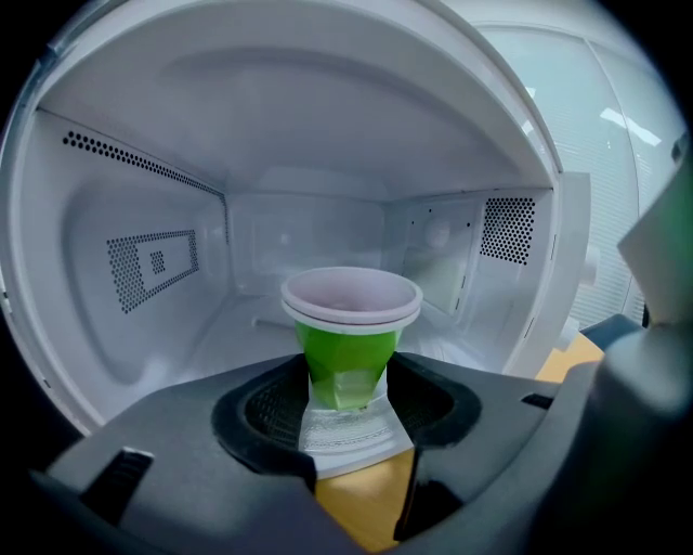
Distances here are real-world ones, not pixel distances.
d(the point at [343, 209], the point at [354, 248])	3.1 in
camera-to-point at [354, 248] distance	12.8 in
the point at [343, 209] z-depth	11.6 in
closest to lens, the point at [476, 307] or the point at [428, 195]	the point at [476, 307]
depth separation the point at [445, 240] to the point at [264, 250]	3.9 in
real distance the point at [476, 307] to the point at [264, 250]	13.0 in
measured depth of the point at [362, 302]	4.3 in
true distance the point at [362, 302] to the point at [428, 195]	7.6 in
